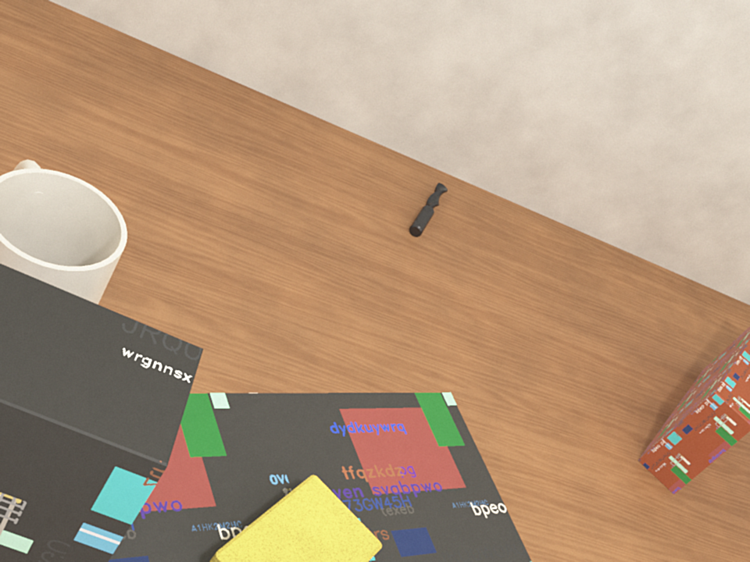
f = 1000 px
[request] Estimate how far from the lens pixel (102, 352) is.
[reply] 38.8 cm
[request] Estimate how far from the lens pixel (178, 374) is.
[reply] 39.9 cm
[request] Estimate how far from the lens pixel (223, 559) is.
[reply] 51.6 cm
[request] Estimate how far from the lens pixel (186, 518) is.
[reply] 55.2 cm
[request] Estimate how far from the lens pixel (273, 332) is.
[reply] 68.8 cm
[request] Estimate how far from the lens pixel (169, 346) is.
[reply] 40.7 cm
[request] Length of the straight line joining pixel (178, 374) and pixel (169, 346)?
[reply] 1.4 cm
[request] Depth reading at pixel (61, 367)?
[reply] 37.4 cm
